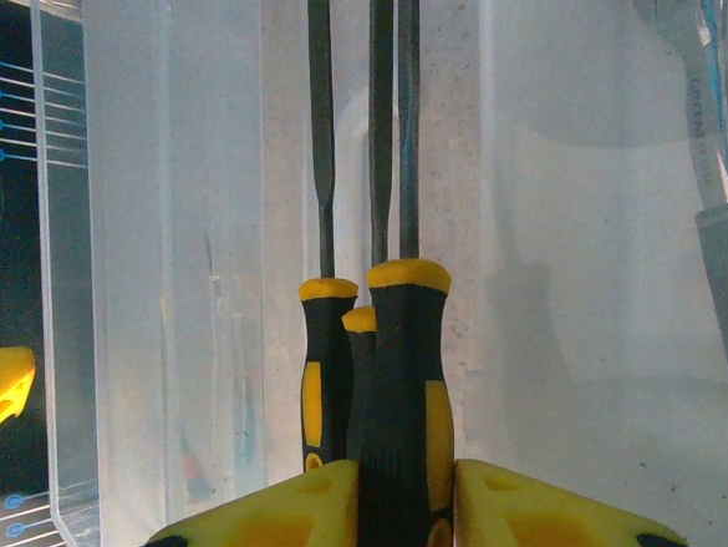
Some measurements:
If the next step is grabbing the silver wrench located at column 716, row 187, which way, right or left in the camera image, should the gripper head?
right
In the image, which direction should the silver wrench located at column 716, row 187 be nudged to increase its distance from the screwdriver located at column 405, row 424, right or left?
right
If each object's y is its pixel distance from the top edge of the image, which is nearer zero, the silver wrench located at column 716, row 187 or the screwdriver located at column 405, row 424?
the silver wrench
